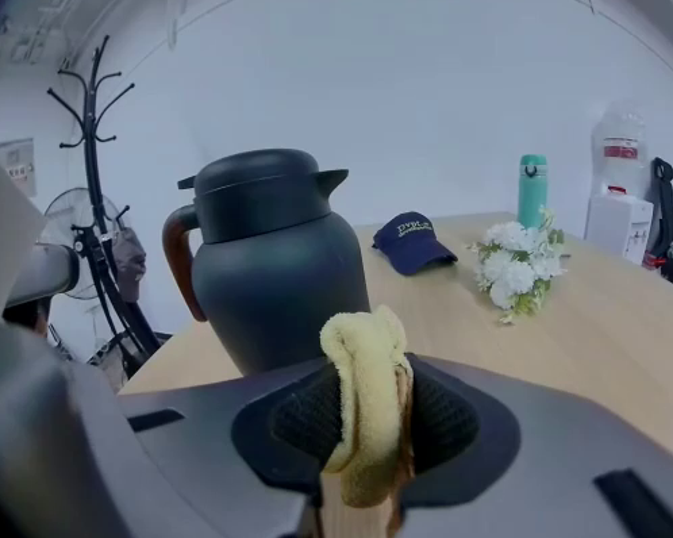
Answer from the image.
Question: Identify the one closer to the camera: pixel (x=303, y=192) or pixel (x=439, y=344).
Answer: pixel (x=303, y=192)

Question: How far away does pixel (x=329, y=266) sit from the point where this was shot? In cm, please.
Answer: 12.3

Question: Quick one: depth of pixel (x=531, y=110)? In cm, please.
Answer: 53.9

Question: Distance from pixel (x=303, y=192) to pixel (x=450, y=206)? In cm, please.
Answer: 94.1

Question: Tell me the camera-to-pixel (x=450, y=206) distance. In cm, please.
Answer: 84.0

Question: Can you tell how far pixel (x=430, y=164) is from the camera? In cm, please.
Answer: 78.4

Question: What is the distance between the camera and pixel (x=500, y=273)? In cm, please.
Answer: 24.0

